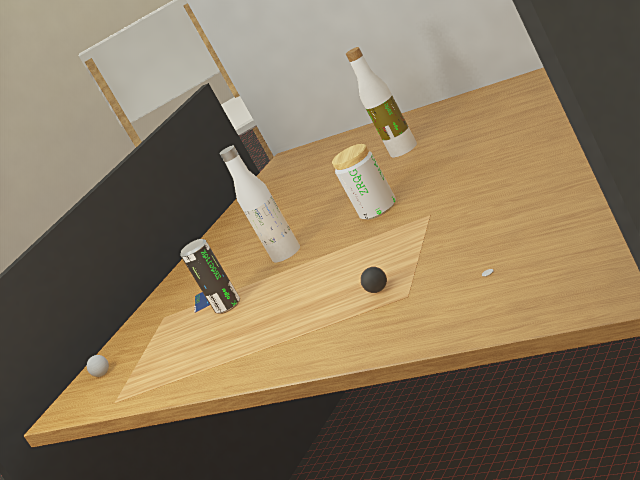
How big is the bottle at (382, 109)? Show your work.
True size ≈ 23.6 cm
Opposite edges: (351, 49), (405, 153)
Apparent size = sqrt((405 - 351)^2 + (153 - 49)^2) = 117 px
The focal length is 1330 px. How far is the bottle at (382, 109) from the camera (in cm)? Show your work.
Depth = focal length * true size / apparent size = 1330 * 23.6 / 117 = 268.3 cm
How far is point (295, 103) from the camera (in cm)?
302.9
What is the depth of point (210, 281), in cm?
235.9
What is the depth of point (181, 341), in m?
2.37
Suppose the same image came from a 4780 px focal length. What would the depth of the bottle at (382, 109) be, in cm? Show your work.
Depth = focal length * true size / apparent size = 4780 * 23.6 / 117 = 964.2 cm
